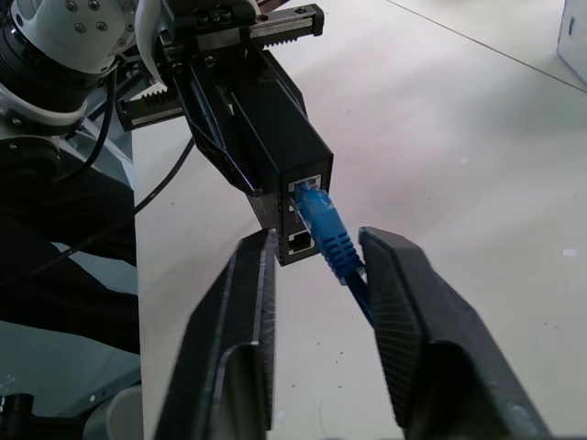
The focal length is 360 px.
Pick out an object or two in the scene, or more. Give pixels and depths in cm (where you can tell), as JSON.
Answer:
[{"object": "blue Ethernet cable", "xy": [326, 230]}, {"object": "box", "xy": [285, 156], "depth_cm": 11.1}]

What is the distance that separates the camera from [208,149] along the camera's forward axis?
13.4 centimetres

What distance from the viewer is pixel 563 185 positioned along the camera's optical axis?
214mm

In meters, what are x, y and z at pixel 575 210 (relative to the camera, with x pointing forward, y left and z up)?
(0.203, -0.163, 0.005)

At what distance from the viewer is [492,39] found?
31.5cm

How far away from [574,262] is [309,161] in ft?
0.55

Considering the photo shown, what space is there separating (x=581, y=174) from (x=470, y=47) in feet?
0.56

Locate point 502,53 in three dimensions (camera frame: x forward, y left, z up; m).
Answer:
(0.302, -0.180, 0.141)

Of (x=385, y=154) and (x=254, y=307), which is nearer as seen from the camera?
(x=254, y=307)

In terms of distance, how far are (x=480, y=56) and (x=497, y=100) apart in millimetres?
61

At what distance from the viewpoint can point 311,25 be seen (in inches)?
6.27

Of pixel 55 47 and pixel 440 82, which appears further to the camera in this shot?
pixel 440 82

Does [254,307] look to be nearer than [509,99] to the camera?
Yes

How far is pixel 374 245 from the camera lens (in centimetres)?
8.4

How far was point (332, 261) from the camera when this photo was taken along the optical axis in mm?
98

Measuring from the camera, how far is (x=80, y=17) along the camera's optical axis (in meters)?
0.18

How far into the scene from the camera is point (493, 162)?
0.24 metres
